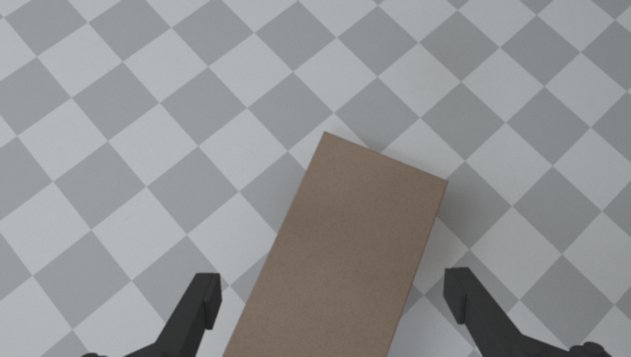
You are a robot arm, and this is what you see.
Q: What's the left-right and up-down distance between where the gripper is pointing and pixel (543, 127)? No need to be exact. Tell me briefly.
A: Slide 16 cm to the right and 2 cm up.
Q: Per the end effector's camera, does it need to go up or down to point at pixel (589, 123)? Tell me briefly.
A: The answer is up.
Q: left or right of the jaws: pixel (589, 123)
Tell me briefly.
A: Right for pixel (589, 123).
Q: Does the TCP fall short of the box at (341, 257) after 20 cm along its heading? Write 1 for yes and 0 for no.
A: 0
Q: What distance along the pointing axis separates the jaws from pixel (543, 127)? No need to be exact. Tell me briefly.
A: I'd say 18 cm.
